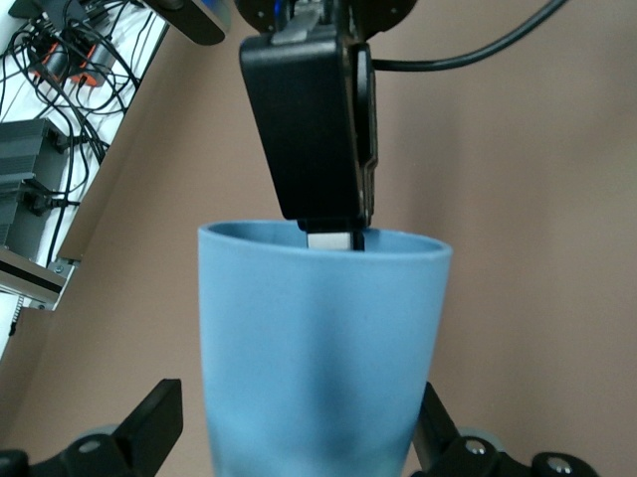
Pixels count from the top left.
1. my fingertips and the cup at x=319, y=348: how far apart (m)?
0.06 m
